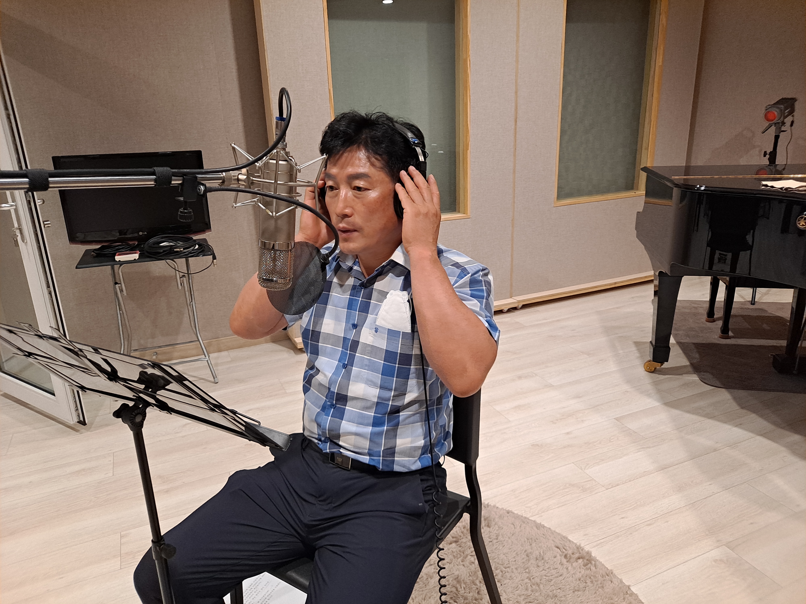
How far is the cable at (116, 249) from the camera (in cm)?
281.2
